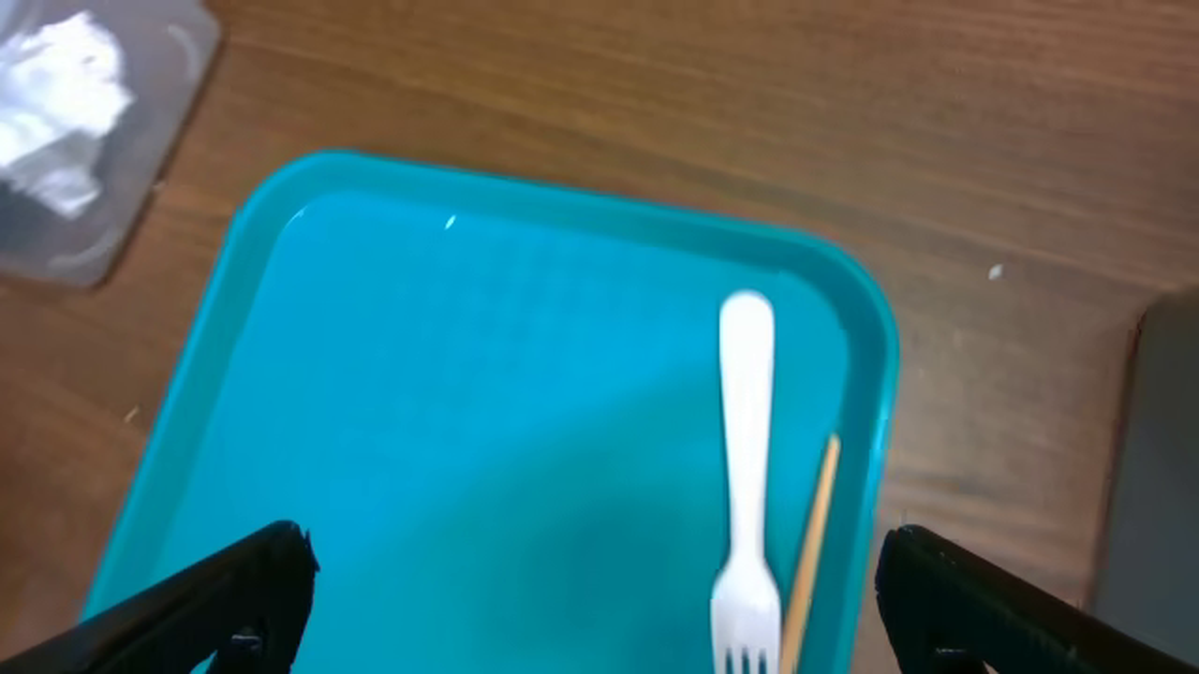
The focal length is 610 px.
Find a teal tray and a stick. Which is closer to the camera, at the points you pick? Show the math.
Teal tray: pixel (469, 412), depth ≈ 26.6 cm
Stick: pixel (808, 543), depth ≈ 22.7 cm
Depths: 22.7 < 26.6
Closer: stick
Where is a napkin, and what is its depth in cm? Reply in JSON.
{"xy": [55, 113], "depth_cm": 30.3}
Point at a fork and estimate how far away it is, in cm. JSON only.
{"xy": [744, 467], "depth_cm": 23.1}
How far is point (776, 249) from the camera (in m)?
0.251
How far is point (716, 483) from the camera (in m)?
0.242
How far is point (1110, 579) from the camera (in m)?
0.209
